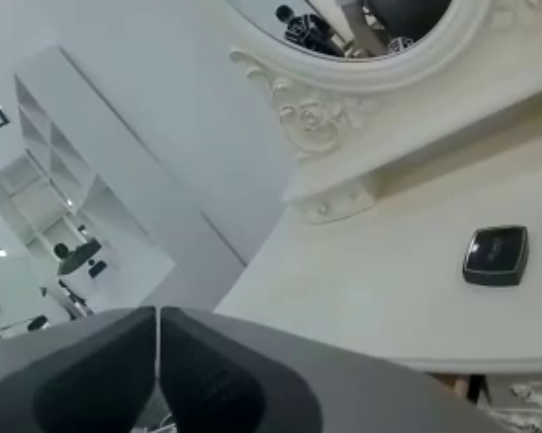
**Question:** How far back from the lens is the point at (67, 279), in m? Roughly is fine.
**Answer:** It's roughly 1.87 m from the lens.

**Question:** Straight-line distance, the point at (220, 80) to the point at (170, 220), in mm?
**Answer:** My estimate is 640 mm.

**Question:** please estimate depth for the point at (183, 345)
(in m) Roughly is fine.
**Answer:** Roughly 0.10 m from the viewpoint.

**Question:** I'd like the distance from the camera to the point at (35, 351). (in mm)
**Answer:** It's 59 mm away.

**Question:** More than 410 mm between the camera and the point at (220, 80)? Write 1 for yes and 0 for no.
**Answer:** 1

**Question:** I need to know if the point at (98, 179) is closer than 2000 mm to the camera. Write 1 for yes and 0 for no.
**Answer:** 1

